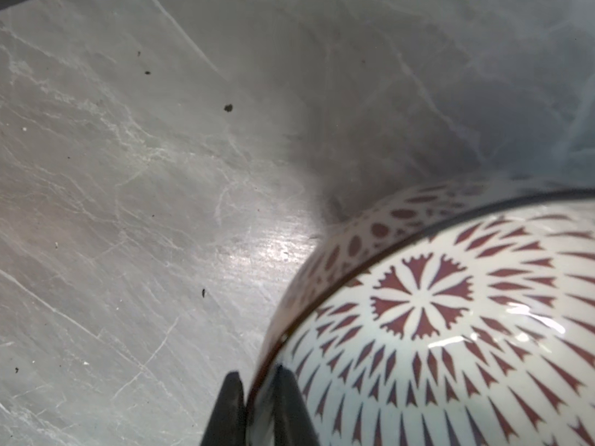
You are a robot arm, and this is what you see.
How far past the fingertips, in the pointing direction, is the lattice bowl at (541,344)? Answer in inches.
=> 0.9 inches more.
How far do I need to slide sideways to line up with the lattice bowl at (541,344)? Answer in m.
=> It's 0.094 metres to the right.
